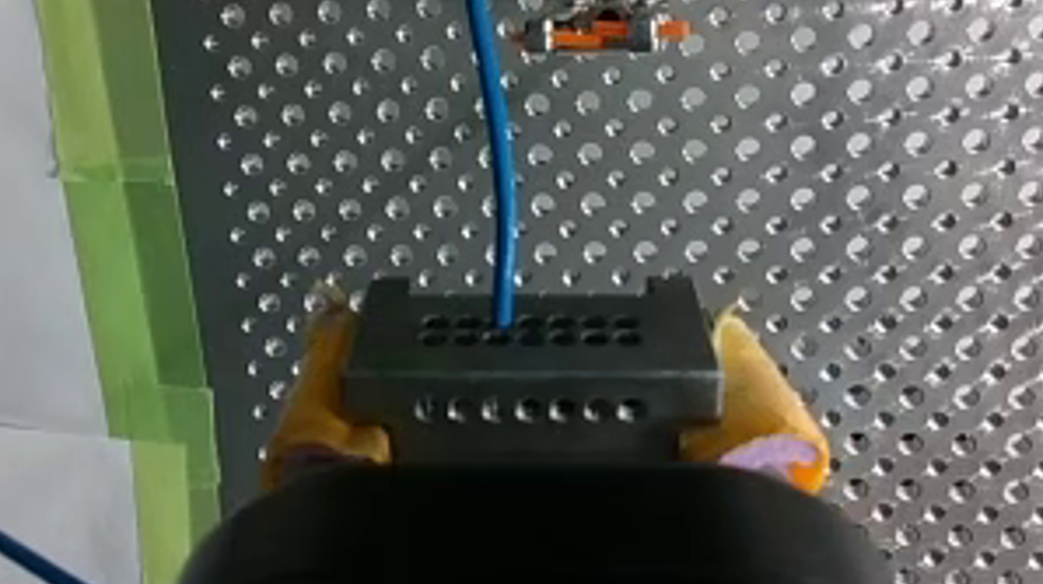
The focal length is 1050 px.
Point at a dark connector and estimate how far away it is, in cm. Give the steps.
Position in the image: (537, 400)
Endpoints: (344, 368), (715, 368)
Span in the image = 715 - 344 = 371 px
True span: about 4.1 cm
Depth = focal length * true span / span in the image = 1050 * 4.1 / 371 = 11.6 cm
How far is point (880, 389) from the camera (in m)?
0.41
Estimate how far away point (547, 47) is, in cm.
24.2
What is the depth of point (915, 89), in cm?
38.6
